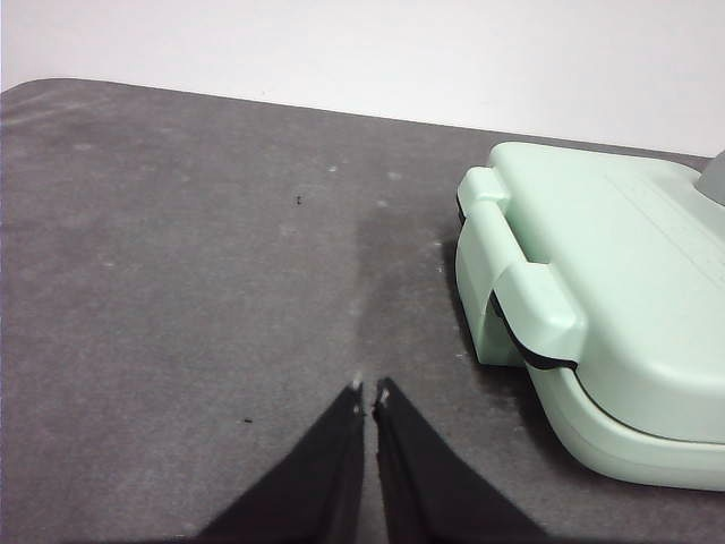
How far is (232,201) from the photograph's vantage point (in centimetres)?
44.1

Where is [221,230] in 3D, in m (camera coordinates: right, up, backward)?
(-0.115, 0.032, -0.397)

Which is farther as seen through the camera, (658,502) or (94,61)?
(94,61)

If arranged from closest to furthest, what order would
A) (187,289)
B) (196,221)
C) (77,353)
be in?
(77,353), (187,289), (196,221)

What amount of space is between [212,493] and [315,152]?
408 millimetres

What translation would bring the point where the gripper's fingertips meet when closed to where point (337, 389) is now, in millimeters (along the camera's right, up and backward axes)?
(-19, -34, -156)

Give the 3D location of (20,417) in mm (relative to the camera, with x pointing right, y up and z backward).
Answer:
(-161, -67, -238)

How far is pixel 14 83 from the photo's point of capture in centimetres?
65.1

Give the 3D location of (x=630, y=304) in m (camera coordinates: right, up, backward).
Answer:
(0.113, -0.014, -0.225)

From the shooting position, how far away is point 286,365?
0.29m

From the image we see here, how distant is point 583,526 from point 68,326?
28.3 centimetres

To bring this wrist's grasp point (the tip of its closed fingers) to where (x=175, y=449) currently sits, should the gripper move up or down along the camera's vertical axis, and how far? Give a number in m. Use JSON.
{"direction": "down", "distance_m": 0.051}

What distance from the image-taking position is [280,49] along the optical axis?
25.41 inches

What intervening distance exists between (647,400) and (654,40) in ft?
2.07

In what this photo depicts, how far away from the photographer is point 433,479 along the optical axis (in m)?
0.08

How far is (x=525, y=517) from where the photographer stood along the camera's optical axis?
0.07 m

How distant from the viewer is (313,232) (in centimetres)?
41.5

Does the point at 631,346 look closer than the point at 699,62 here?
Yes

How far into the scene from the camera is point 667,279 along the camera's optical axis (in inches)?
9.64

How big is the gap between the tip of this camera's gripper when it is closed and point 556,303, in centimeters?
13.8

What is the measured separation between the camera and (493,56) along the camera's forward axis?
26.10 inches

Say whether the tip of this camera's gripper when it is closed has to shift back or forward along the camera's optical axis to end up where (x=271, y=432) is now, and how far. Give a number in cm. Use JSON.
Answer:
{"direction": "forward", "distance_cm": 12.7}

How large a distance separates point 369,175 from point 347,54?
0.22 metres

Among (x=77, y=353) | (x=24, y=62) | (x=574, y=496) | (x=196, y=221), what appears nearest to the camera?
(x=574, y=496)

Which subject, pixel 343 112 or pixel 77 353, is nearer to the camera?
pixel 77 353

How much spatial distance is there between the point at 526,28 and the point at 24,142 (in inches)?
22.53

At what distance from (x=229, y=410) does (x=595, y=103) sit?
2.151ft
